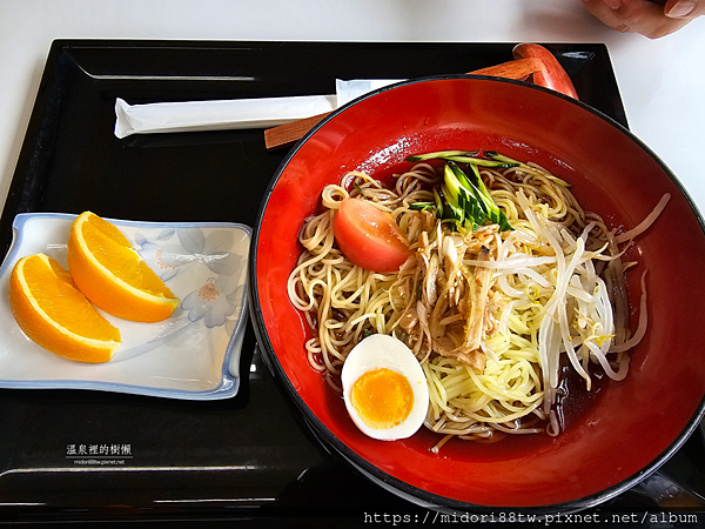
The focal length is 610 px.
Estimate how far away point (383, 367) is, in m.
0.315
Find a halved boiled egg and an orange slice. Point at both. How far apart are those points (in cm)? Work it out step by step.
Halved boiled egg: pixel (384, 388), depth: about 31.0 cm
Orange slice: pixel (59, 312), depth: about 33.0 cm
Offset across the image: about 17.9 cm
Depth offset = 33.0 - 31.0 = 2.0 cm
Distance = sqrt(offset across the image^2 + depth offset^2) = sqrt(17.9^2 + 2.0^2) = 18.0 cm
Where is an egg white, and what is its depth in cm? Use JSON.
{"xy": [395, 362], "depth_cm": 31.6}
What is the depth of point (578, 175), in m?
0.364
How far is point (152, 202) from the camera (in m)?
0.397
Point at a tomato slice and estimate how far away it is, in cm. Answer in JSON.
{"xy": [369, 236], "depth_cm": 33.7}
